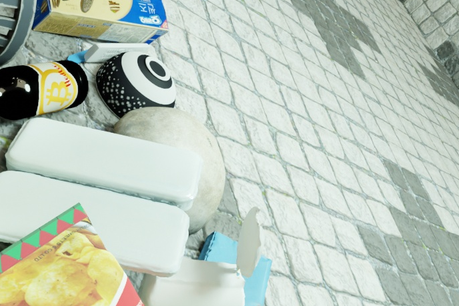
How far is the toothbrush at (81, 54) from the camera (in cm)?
89.6
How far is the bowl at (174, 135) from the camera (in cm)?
77.2
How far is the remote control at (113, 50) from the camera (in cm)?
89.2
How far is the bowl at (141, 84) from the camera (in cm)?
86.1
